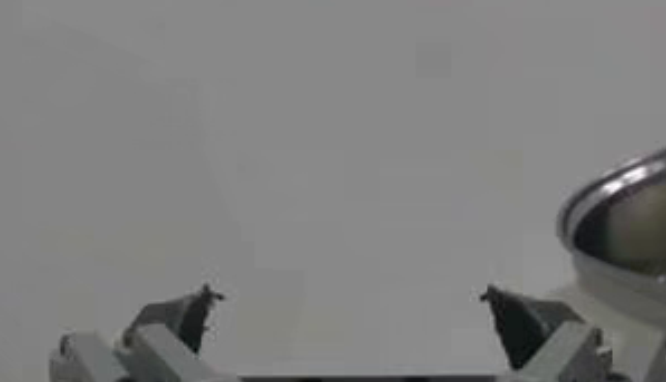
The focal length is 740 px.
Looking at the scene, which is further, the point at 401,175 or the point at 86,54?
the point at 401,175

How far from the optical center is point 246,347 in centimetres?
68.2

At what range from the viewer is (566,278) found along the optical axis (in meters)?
0.702

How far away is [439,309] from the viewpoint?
0.697 meters

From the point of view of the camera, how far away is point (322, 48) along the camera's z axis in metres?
0.635

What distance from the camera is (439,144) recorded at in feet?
2.183

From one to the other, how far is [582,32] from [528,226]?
0.184 metres

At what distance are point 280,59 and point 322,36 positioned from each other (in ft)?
0.137

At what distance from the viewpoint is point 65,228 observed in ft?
2.092

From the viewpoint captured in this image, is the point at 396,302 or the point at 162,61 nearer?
the point at 162,61

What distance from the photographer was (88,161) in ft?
2.062

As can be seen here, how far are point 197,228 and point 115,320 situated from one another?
4.37 inches

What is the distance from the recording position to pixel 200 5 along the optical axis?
0.615 m

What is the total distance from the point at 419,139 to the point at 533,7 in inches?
6.12

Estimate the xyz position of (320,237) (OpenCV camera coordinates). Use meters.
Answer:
(-0.012, 0.041, 0.669)

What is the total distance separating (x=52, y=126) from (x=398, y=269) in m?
0.332

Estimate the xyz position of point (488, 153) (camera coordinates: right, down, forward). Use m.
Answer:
(0.141, -0.035, 0.673)

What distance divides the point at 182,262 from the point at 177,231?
1.13 inches

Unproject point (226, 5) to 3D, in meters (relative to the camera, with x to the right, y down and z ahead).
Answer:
(-0.091, -0.159, 0.618)

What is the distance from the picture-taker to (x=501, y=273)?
2.290 ft

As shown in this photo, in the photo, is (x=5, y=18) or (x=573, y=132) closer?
(x=5, y=18)
